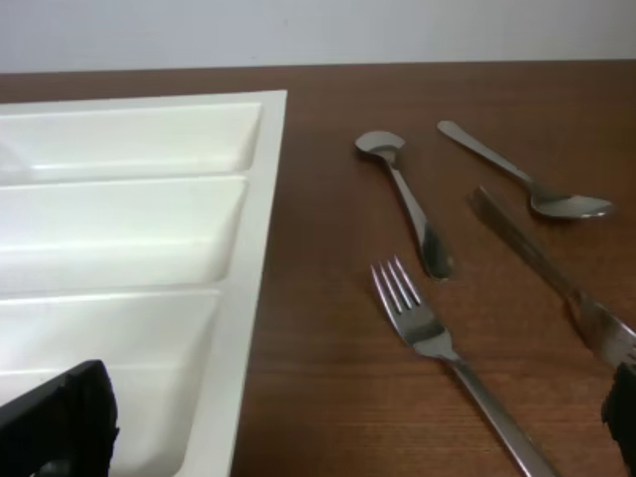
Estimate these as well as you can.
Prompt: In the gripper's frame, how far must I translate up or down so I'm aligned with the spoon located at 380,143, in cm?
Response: down: 6.9 cm

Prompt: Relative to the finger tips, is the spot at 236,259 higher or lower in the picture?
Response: higher

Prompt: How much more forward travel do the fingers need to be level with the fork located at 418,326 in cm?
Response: 16.8 cm

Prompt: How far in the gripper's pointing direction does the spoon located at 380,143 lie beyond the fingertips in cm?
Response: 35.1 cm

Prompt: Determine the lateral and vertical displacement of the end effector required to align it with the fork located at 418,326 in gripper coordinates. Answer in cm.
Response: right: 3.3 cm and down: 11.8 cm

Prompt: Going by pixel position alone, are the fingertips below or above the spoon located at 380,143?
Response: below

